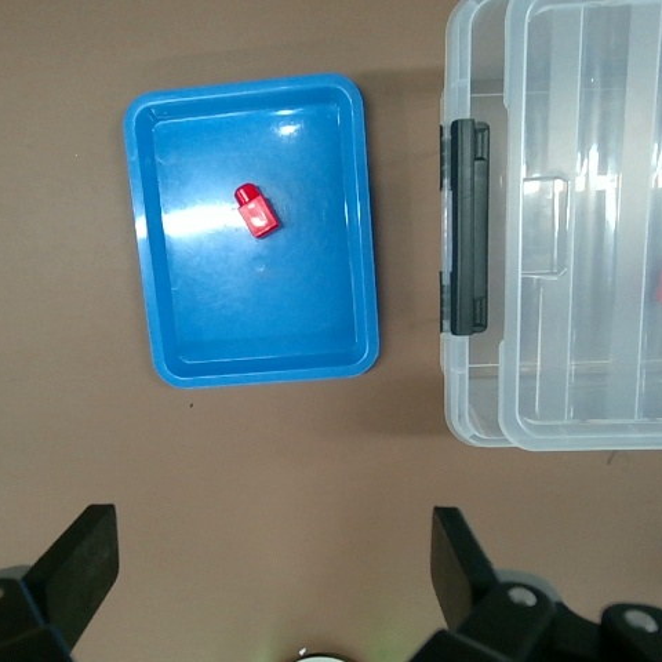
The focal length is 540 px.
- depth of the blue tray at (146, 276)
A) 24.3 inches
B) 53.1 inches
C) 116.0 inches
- A
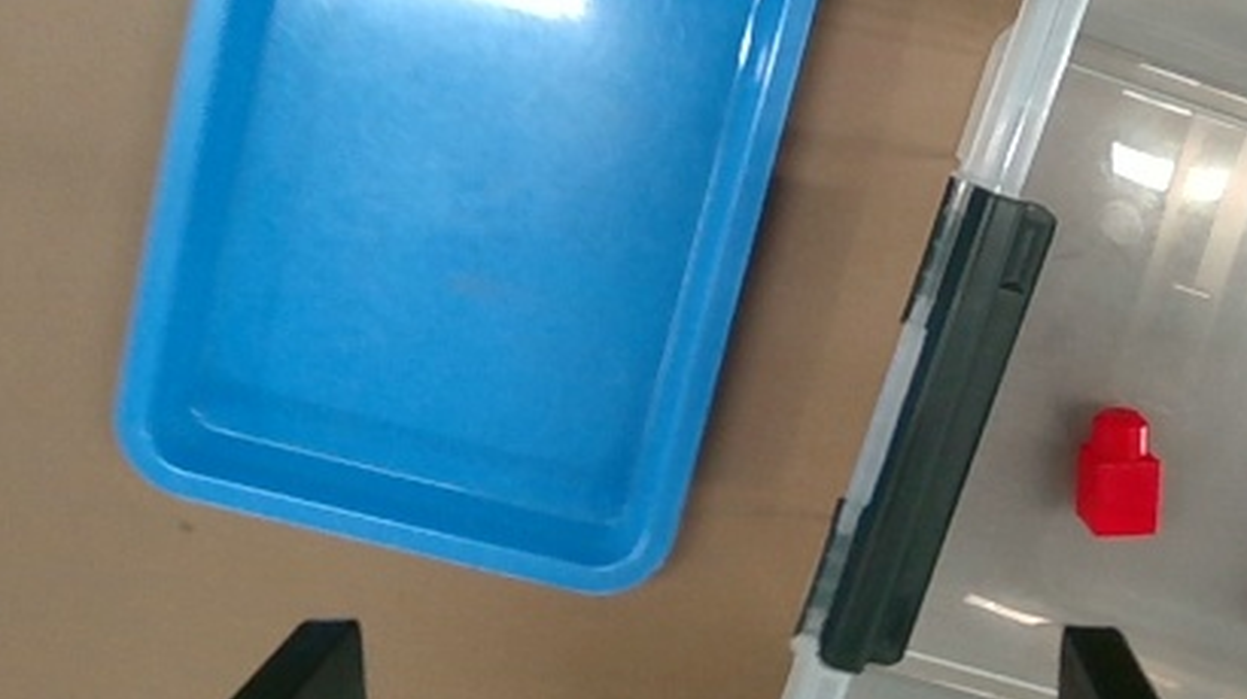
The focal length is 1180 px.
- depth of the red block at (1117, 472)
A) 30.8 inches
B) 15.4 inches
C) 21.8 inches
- C
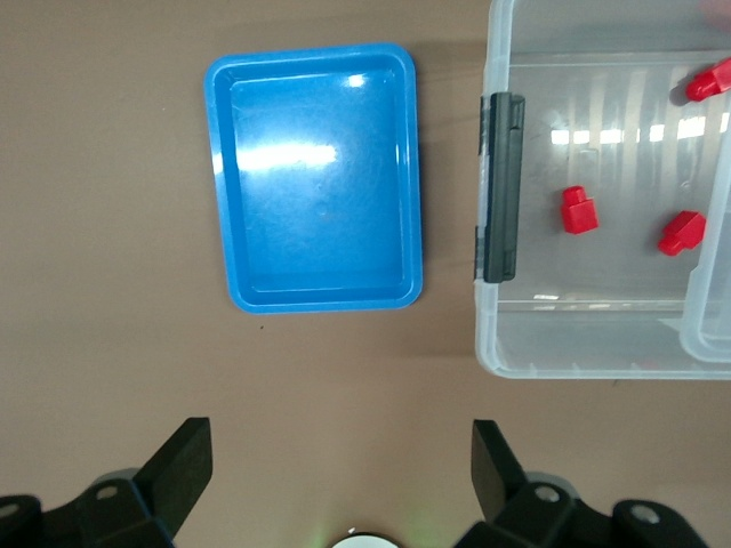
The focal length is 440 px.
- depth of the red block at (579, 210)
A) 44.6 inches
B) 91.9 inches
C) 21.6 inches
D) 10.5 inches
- C
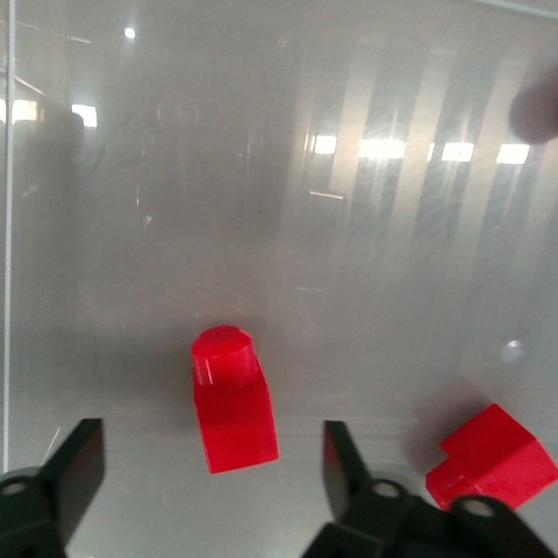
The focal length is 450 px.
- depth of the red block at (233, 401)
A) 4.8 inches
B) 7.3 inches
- B
